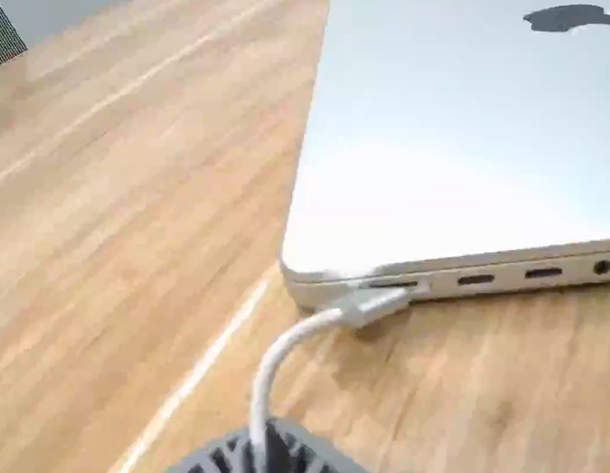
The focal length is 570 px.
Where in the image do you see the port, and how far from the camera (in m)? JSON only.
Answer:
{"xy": [393, 284], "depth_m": 0.134}

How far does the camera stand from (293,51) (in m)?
0.346

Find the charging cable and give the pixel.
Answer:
(266, 367)

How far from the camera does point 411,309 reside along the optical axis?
14.1cm

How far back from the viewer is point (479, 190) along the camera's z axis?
0.148 meters

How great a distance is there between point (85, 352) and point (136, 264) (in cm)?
4.1

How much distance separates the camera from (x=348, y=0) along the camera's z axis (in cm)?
34.1

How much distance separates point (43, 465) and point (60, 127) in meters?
0.259

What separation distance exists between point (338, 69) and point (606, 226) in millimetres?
147

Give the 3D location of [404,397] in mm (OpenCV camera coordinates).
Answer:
(22, 34, 120)

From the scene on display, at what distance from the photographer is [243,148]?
0.243 meters

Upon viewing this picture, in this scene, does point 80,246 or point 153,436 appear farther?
point 80,246

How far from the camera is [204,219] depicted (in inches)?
7.92

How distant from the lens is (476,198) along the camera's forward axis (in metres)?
0.146

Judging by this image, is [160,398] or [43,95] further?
[43,95]

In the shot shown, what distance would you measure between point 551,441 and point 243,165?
6.28 inches

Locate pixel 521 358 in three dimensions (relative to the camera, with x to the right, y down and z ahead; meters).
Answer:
(0.047, 0.026, 0.122)

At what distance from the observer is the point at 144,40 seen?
0.480 m

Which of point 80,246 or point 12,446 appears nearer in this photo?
point 12,446
